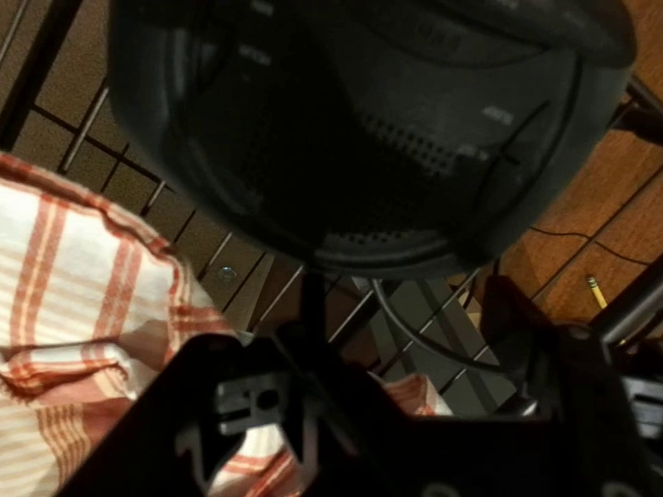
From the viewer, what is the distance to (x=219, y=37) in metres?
0.116

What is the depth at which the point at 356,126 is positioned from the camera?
0.126m

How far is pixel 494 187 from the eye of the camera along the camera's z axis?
0.449ft

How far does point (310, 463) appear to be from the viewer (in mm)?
106

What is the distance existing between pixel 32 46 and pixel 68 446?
242 millimetres

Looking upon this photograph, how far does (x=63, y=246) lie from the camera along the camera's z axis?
6.78 inches

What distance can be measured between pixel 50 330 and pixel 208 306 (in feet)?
0.188

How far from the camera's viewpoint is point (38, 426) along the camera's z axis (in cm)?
19.7

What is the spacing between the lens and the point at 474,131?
13.0cm

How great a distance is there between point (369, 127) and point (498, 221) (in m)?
0.046

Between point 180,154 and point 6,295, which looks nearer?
point 180,154

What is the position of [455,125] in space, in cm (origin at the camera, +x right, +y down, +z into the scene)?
(3.1, -3.1, 12.9)

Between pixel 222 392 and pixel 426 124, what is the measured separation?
0.262 feet

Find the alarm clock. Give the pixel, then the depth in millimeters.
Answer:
[372, 131], 127 millimeters

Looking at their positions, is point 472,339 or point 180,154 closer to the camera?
point 180,154

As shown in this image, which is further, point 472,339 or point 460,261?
point 472,339

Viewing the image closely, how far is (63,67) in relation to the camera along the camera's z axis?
43.3 centimetres

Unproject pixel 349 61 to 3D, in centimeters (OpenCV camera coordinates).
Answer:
(0.4, -4.4, 12.0)
